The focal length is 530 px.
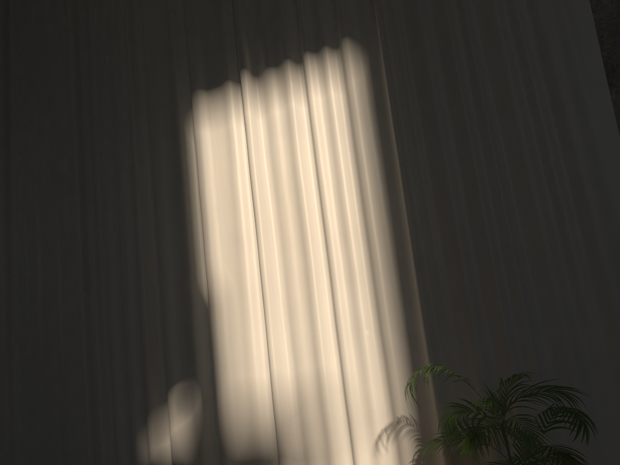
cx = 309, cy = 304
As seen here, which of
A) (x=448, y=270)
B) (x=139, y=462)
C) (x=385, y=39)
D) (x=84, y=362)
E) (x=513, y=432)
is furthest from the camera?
(x=84, y=362)

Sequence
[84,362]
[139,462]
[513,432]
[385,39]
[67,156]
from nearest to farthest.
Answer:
[513,432], [385,39], [139,462], [84,362], [67,156]

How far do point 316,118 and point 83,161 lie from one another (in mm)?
2788

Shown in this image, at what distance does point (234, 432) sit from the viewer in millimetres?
4803

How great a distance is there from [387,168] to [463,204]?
73 cm

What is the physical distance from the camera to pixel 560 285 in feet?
12.9

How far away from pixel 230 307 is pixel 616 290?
10.4ft

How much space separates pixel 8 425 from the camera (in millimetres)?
5838

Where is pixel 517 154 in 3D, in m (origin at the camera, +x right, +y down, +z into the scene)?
(1.61, -1.17, 4.14)

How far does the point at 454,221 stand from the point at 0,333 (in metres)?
5.14

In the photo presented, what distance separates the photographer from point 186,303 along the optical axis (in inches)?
202

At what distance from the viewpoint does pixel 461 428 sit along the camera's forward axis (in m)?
3.38

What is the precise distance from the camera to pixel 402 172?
173 inches

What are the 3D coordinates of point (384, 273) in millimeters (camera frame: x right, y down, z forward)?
(622, -254, 4426)

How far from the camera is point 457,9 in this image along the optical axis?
4.47 metres

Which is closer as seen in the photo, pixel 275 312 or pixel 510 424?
pixel 510 424

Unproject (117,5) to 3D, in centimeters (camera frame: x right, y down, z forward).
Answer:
(-215, -333, 594)

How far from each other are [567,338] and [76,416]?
472 centimetres

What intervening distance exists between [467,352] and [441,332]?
25 centimetres

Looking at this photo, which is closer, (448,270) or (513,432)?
(513,432)

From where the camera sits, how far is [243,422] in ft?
15.8

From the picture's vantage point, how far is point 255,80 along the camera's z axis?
5.18 meters
